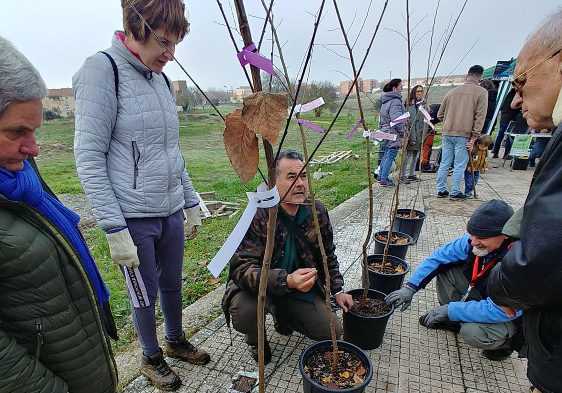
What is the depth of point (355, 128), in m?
1.954
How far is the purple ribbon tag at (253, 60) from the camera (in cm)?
76.3
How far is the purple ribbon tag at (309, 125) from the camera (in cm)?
159.3
